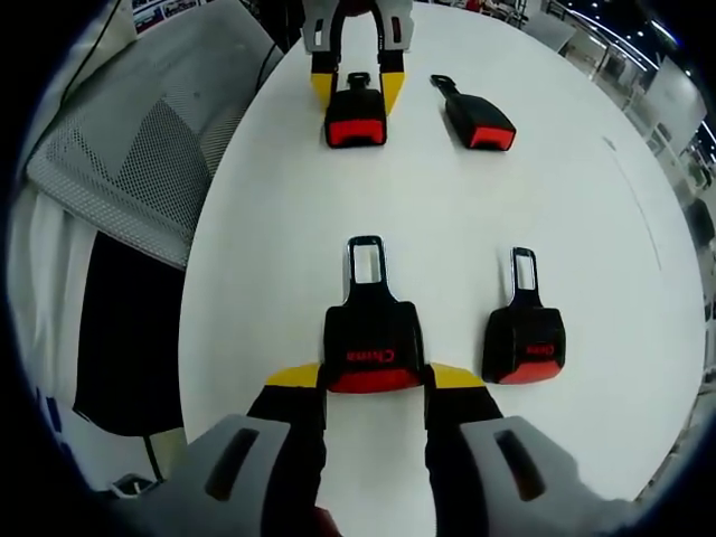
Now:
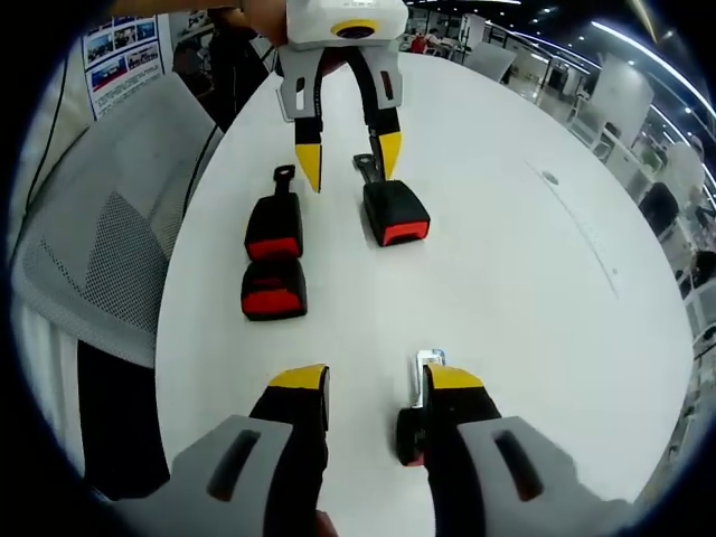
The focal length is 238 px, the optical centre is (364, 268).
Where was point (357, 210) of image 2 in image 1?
[440, 117]
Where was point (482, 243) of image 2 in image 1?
[556, 173]
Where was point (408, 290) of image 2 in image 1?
[495, 192]
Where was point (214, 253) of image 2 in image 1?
[280, 139]
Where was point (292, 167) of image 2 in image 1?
[366, 74]
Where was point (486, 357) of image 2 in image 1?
[564, 277]
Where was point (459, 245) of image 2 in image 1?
[536, 168]
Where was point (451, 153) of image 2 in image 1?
[521, 96]
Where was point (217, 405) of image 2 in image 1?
[264, 296]
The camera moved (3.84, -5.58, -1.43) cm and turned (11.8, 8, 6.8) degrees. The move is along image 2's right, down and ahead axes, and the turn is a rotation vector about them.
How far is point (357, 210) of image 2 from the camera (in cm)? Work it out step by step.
In image 1: (440, 117)
Lens distortion: too large to triangulate
Depth ≈ 25.4 cm
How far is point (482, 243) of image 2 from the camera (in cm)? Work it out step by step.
In image 1: (556, 173)
Lens distortion: too large to triangulate
Depth ≈ 24.0 cm
